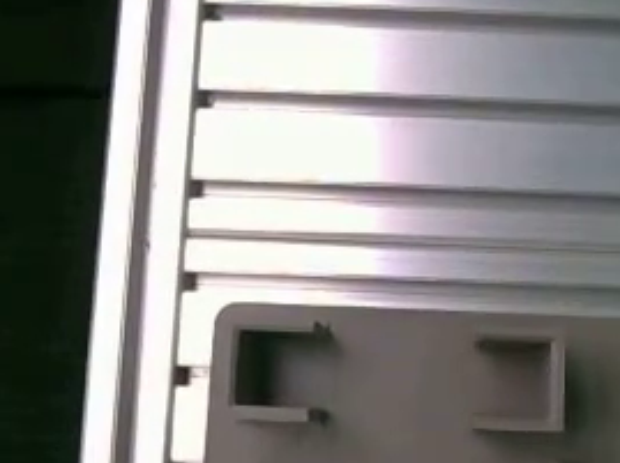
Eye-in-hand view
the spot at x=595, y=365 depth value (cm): 36.0
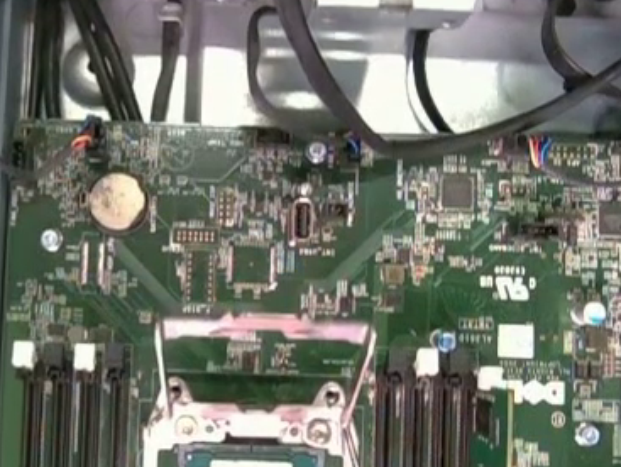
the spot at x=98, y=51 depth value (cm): 25.3
